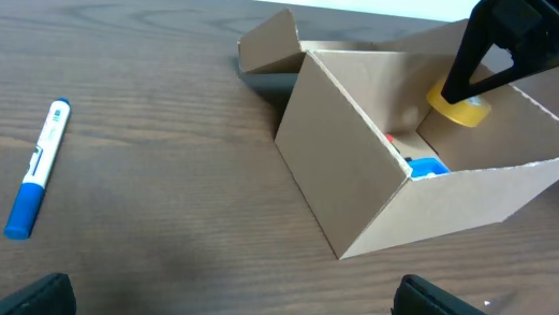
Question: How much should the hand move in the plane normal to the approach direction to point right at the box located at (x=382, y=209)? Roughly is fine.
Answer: Right by 10 cm; down by 5 cm.

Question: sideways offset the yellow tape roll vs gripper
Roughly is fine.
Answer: Right by 22 cm.

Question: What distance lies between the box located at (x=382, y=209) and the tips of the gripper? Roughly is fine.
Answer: 16 cm.

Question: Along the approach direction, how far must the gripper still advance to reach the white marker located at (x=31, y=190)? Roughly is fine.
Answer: 14 cm.

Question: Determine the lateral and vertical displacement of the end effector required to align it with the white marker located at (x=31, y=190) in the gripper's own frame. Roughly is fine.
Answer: Left by 14 cm; down by 5 cm.

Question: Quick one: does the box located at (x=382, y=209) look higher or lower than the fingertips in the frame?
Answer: Higher.

